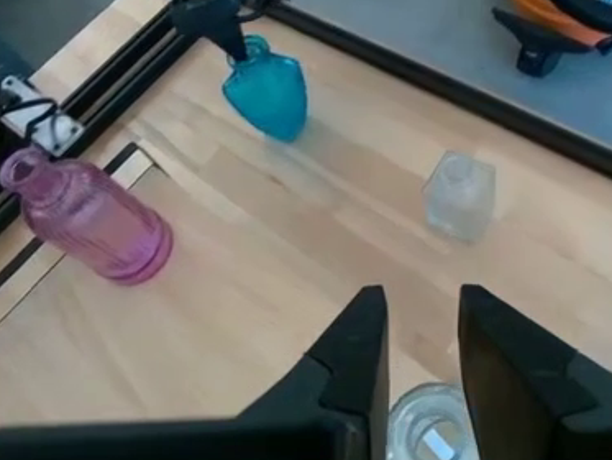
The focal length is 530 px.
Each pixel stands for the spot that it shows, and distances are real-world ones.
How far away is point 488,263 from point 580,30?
1.232 m

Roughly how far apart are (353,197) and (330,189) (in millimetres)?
30

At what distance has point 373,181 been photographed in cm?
59.4

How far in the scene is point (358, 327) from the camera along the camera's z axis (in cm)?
8.4

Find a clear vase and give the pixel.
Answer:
(433, 446)

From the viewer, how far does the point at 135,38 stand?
77.6 cm

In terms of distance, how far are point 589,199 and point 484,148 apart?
4.86 inches

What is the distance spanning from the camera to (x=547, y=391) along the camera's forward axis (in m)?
0.062

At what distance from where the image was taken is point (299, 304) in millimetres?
555

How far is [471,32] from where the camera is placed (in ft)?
5.856

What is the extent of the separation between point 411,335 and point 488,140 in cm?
23.5

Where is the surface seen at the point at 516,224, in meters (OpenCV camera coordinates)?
(0.214, -0.006, 0.522)

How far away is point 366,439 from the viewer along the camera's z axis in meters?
0.066

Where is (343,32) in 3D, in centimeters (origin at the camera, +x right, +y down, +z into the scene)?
(5.0, -25.8, 69.1)

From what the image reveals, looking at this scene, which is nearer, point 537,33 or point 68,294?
point 68,294

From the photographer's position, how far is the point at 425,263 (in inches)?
20.97

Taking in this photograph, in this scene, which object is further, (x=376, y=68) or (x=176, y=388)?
(x=376, y=68)

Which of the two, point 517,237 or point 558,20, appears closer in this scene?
point 517,237
